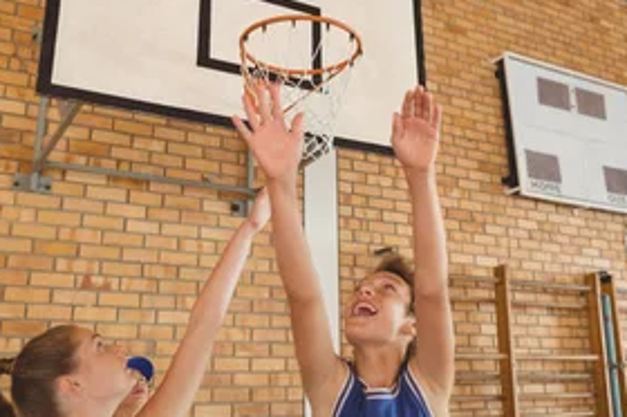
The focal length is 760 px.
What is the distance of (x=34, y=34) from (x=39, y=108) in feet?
1.36

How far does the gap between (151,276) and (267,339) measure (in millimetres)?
724

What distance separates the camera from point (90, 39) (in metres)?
3.34

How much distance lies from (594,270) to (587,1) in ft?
8.19

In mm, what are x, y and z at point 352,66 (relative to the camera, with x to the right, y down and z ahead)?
(208, -739, 3901)

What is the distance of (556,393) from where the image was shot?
5294 millimetres

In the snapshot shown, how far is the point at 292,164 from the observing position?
1.77 m

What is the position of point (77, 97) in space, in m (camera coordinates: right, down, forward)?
(-0.95, -0.46, 3.21)

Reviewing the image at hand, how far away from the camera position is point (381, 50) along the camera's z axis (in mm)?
4129

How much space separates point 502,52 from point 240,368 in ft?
10.6

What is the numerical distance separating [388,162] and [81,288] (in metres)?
2.08

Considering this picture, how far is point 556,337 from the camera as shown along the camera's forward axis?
17.8 feet

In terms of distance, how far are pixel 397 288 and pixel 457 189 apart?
3.46 meters

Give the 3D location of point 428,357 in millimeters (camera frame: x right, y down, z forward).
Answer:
(275, 349, 1789)

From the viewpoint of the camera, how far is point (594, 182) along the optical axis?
5841 mm

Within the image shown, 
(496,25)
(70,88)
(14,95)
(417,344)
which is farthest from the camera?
(496,25)

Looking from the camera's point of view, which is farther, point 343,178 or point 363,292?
point 343,178

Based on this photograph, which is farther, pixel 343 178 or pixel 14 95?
pixel 343 178

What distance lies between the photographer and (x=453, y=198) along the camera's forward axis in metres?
5.24

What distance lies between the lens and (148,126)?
4317mm

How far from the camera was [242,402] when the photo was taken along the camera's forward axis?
4171mm

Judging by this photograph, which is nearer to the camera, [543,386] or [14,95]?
[14,95]

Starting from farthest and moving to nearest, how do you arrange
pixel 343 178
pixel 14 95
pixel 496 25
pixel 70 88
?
pixel 496 25 → pixel 343 178 → pixel 14 95 → pixel 70 88
